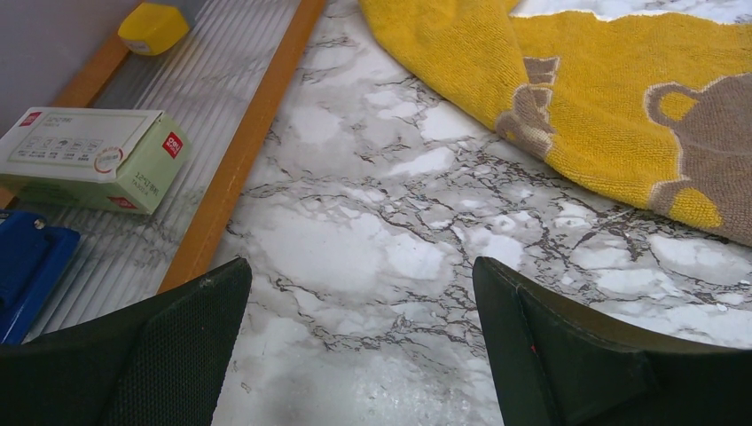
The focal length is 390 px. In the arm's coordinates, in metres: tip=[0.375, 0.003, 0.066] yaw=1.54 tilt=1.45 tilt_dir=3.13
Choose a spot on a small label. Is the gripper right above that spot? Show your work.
Small label: pixel (121, 201)
Going straight down, the gripper lands at: (381, 311)
Offset right in the image ≈ -0.151 m
Offset up in the image ≈ 0.066 m
Image right, in the arm's axes = (cos(yaw), sin(yaw)) = (cos(1.54), sin(1.54)) = (0.031, 1.000)
Image up, in the arm's axes = (-sin(yaw), cos(yaw)) = (-1.000, 0.031)
Move = offset right * image right + offset up * image up = -0.151 * (0.031, 1.000) + 0.066 * (-1.000, 0.031) = (-0.071, -0.149) m
New position = tip + move = (0.375, 0.003) + (-0.071, -0.149) = (0.304, -0.146) m
Distance to move = sqrt((-0.071)^2 + (-0.149)^2) = 0.165 m
Lined up (within 0.02 m)? 0.165 >= 0.02, so no
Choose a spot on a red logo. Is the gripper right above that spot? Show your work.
Red logo: pixel (173, 144)
Going straight down, the gripper lands at: (381, 311)
Offset right in the image ≈ -0.126 m
Offset up in the image ≈ 0.105 m
Image right, in the arm's axes = (cos(yaw), sin(yaw)) = (cos(1.54), sin(1.54)) = (0.031, 1.000)
Image up, in the arm's axes = (-sin(yaw), cos(yaw)) = (-1.000, 0.031)
Move = offset right * image right + offset up * image up = -0.126 * (0.031, 1.000) + 0.105 * (-1.000, 0.031) = (-0.109, -0.123) m
New position = tip + move = (0.375, 0.003) + (-0.109, -0.123) = (0.266, -0.120) m
Distance to move = sqrt((-0.109)^2 + (-0.123)^2) = 0.164 m
Lined up (within 0.02 m)? 0.164 >= 0.02, so no
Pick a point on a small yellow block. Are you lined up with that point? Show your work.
Small yellow block: pixel (155, 26)
Going straight down, the gripper lands at: (381, 311)
Offset right in the image ≈ -0.182 m
Offset up in the image ≈ 0.242 m
Image right, in the arm's axes = (cos(yaw), sin(yaw)) = (cos(1.54), sin(1.54)) = (0.031, 1.000)
Image up, in the arm's axes = (-sin(yaw), cos(yaw)) = (-1.000, 0.031)
Move = offset right * image right + offset up * image up = -0.182 * (0.031, 1.000) + 0.242 * (-1.000, 0.031) = (-0.248, -0.174) m
New position = tip + move = (0.375, 0.003) + (-0.248, -0.174) = (0.127, -0.171) m
Distance to move = sqrt((-0.248)^2 + (-0.174)^2) = 0.303 m
Lined up (within 0.02 m)? 0.303 >= 0.02, so no
